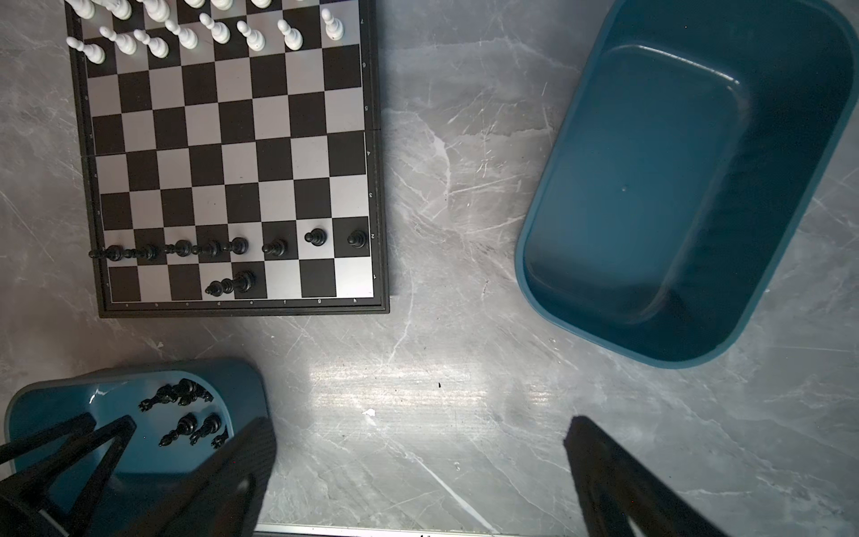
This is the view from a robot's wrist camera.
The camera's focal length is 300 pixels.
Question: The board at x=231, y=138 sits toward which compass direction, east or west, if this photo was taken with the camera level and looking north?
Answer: West

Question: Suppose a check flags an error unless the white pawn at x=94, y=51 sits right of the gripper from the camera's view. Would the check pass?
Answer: No

